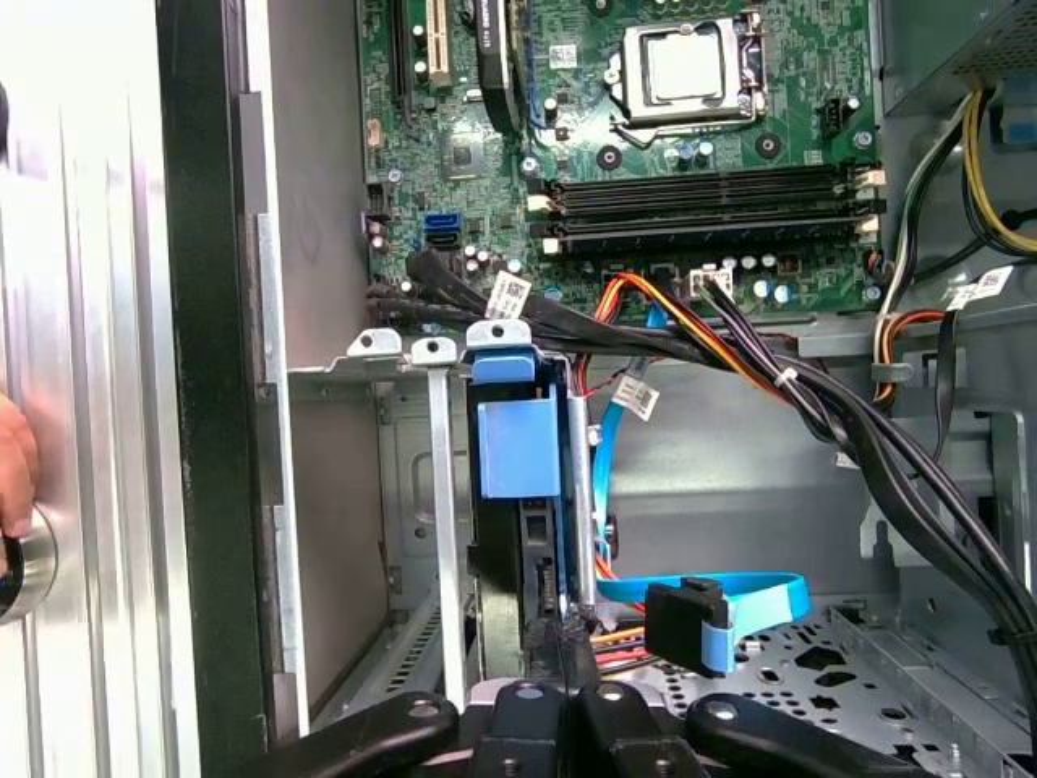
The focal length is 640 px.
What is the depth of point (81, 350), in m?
0.353
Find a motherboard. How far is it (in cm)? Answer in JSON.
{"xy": [563, 145], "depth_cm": 31.0}
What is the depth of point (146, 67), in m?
0.347
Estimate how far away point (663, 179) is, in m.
0.301
